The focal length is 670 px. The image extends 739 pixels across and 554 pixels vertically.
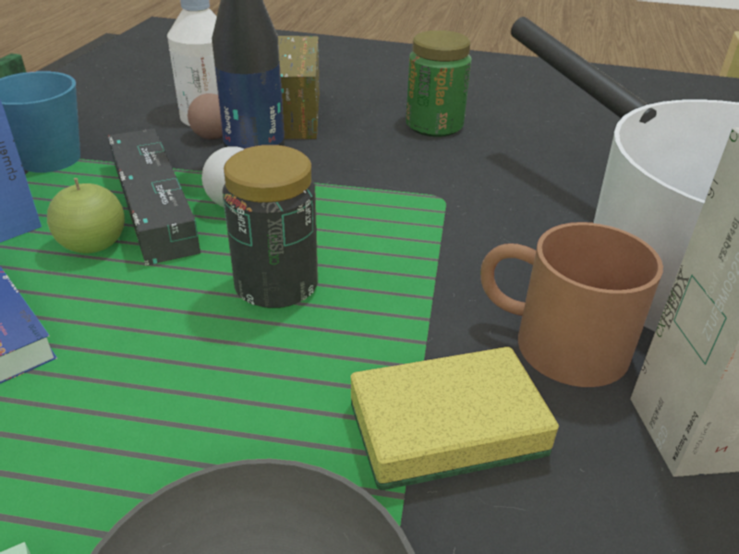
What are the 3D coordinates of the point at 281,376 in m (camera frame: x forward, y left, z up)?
(0.464, 0.061, -0.068)

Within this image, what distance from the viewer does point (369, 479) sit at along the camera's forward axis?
398mm

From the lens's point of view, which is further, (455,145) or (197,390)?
(455,145)

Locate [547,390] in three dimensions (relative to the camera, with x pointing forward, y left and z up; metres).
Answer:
(0.460, -0.122, -0.077)

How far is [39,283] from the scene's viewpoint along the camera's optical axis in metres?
0.54

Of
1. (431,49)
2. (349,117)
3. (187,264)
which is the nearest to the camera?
(187,264)

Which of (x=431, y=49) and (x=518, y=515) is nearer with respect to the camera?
(x=518, y=515)

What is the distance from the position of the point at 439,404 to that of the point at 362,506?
89 mm

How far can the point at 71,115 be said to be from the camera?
0.67 m

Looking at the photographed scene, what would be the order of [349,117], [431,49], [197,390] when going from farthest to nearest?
[349,117]
[431,49]
[197,390]

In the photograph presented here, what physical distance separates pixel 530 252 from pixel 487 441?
14.2 centimetres

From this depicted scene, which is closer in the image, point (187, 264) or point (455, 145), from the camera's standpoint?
point (187, 264)

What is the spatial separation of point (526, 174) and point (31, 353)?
1.611 feet

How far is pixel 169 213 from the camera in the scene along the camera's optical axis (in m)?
0.56

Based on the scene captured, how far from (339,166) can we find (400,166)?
2.54 inches

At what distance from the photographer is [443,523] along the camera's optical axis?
37.7 centimetres

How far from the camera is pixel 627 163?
48.7 centimetres

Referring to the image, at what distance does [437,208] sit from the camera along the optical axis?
64.6 cm

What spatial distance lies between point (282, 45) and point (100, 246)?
0.36 metres

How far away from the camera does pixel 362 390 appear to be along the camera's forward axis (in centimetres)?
41.7

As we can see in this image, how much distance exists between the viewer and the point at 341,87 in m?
0.89

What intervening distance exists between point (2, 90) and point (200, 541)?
0.54 meters

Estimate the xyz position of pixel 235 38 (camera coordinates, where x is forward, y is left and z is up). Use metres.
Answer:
(0.584, 0.117, 0.207)
